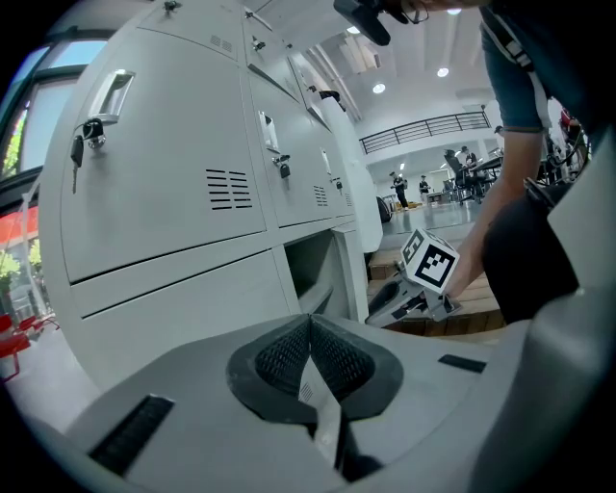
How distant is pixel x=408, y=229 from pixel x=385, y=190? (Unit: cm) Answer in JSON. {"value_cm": 768.0}
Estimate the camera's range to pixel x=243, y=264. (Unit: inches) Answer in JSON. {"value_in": 7.7}
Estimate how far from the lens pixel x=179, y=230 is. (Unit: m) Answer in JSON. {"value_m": 0.130}
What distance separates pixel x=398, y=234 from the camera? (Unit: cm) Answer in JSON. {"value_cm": 102.1}
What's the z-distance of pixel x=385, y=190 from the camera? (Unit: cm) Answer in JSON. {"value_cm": 728.0}
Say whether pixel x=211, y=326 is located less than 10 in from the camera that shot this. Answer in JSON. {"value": true}
